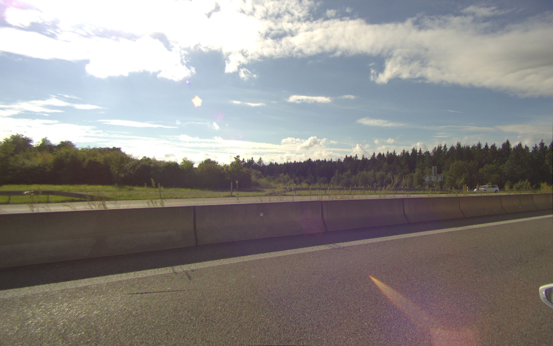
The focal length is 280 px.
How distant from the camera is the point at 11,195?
1289 cm

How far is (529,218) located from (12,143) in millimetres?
58039

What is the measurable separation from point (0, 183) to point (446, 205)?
62.6 feet

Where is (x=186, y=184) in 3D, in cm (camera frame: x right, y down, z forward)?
(-1303, 120, 4000)

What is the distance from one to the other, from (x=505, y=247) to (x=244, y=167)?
1386 inches

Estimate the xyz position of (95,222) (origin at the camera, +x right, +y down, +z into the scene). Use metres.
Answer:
(-3.34, 0.83, 5.17)

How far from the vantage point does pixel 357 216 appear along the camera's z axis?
848 centimetres

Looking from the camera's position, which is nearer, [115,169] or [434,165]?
[115,169]

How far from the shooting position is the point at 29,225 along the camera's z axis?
4725mm

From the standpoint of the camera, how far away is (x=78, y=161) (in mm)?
41031

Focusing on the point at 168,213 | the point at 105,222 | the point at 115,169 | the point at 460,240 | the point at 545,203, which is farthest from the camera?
the point at 115,169

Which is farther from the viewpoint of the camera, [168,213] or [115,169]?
[115,169]

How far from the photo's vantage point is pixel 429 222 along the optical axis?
9.09 metres

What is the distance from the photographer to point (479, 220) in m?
9.66

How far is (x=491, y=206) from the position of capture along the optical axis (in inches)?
501

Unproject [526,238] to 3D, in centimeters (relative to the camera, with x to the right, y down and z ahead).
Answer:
(611, 150, 698)

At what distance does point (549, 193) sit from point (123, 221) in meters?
21.8

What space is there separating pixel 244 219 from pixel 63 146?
4832cm

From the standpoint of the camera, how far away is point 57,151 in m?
41.4

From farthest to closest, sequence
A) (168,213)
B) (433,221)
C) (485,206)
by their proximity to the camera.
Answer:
(485,206) → (433,221) → (168,213)

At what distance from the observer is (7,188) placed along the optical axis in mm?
12849

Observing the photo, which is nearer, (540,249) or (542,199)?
(540,249)

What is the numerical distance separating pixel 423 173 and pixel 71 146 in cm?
5591
